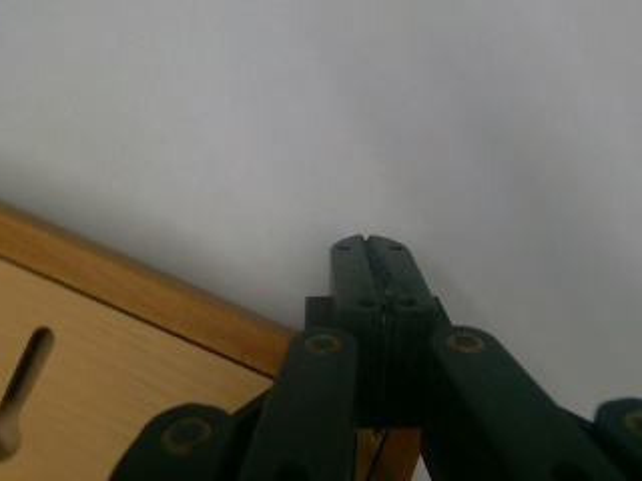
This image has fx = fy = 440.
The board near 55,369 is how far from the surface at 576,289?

Around 12.4 centimeters.

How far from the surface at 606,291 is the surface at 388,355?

Around 7.4 centimeters.

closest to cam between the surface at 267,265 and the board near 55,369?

The board near 55,369.

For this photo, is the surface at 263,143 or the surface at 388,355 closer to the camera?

The surface at 388,355.

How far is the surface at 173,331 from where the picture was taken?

Around 8.7 centimeters.

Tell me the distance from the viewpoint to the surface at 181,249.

Around 11.6 centimeters.

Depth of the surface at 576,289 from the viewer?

Around 11.2 centimeters.

